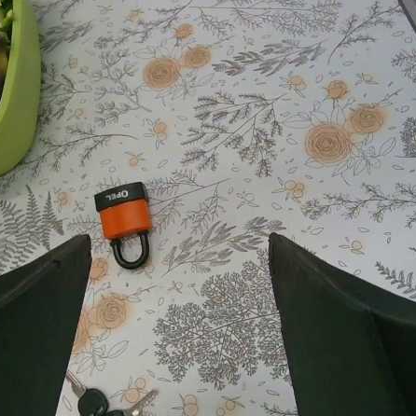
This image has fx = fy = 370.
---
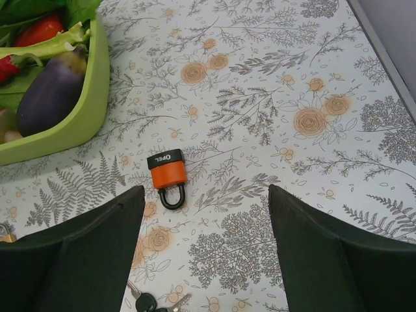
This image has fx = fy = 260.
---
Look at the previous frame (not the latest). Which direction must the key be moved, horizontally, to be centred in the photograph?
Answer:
right
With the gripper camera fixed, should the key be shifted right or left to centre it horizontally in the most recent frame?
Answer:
right
